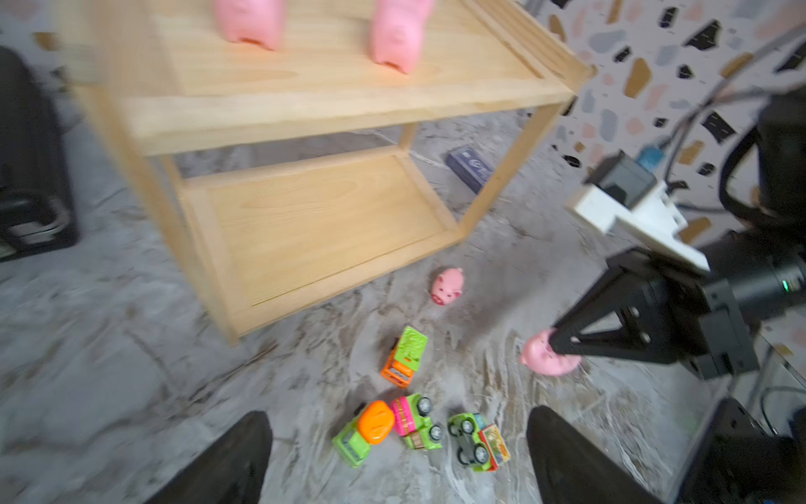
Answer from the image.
Viewing this photo on a small screen that starts at the top and scrolls down, which of the pig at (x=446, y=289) or the green-and-orange car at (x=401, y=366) comes into view last?
=> the green-and-orange car
If the image is read out row by row starting from the top, is the green-and-orange car reached after the pig?
=> yes
